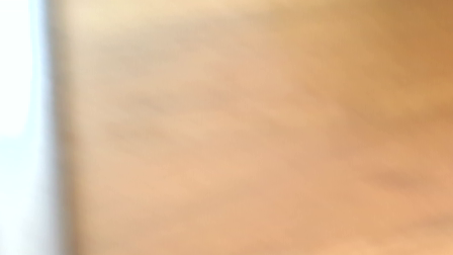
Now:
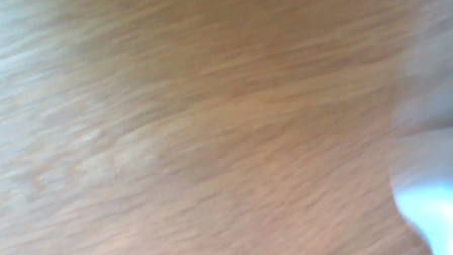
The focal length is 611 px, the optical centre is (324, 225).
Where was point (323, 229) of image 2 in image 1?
out of view
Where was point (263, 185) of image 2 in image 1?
out of view
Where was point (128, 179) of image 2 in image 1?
[433, 114]
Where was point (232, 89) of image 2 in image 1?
out of view
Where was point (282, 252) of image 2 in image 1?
out of view
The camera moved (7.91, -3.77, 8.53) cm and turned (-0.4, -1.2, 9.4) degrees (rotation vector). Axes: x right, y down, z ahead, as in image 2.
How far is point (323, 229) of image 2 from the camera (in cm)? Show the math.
In image 1: out of view, so can't triangulate
Depth ~ 13.4 cm
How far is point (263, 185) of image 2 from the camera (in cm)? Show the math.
In image 1: out of view, so can't triangulate
Depth ~ 13.4 cm
